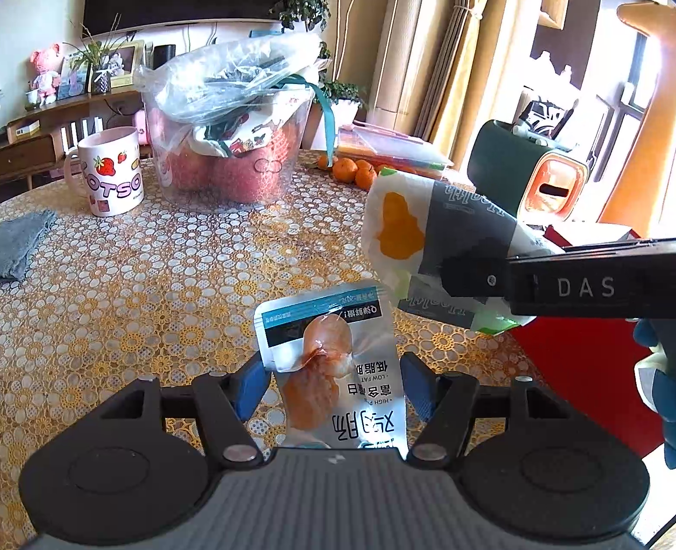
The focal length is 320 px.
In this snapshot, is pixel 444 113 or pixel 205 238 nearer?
pixel 205 238

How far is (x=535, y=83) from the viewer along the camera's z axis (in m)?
1.330

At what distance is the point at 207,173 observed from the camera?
337 mm

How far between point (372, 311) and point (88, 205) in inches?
16.19

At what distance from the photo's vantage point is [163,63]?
125.3 cm

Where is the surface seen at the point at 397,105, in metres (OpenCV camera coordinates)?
(0.315, -0.889, 1.516)

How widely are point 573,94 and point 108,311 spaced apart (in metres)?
2.456

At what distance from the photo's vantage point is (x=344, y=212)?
1.314ft

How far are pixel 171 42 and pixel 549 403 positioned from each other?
6.647 feet

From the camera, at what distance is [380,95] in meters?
1.543

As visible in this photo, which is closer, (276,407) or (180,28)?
(276,407)

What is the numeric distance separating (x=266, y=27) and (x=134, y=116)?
864 millimetres

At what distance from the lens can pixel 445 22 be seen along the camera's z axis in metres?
1.203

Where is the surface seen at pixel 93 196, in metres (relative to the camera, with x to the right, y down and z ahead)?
(-0.291, -0.095, 0.297)

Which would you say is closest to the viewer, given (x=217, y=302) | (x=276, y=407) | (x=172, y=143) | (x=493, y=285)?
(x=493, y=285)

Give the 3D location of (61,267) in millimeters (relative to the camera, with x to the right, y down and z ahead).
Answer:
(-283, -10, 242)

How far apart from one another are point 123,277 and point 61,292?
0.069m

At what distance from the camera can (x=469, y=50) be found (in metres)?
1.216

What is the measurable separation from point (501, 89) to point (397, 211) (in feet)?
5.399

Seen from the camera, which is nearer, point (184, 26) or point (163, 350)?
point (163, 350)

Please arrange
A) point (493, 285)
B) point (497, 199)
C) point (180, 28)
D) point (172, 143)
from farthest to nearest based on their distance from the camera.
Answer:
point (180, 28) > point (497, 199) > point (172, 143) > point (493, 285)

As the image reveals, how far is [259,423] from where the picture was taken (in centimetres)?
17.8

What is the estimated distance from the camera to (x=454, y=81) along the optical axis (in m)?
1.306
